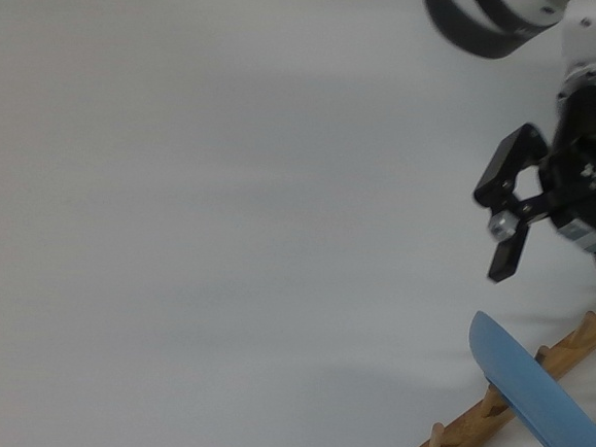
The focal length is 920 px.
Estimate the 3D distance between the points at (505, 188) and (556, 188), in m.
0.036
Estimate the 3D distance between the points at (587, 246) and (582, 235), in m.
0.010
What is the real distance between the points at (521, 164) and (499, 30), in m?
0.169
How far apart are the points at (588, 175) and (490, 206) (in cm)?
6.9
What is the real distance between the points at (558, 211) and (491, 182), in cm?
4.7
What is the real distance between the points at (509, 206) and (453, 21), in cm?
20.5
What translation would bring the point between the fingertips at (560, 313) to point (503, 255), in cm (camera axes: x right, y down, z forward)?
-3.6, -3.5, -1.7
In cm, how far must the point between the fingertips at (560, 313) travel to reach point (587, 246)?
6.0
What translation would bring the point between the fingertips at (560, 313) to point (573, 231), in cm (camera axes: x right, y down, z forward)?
1.3, -5.1, 2.8
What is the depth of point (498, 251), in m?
0.540
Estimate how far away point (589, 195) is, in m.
0.586
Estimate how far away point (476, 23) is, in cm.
68.5
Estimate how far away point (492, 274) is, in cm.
54.8
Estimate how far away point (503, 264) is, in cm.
53.9
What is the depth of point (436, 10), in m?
0.698
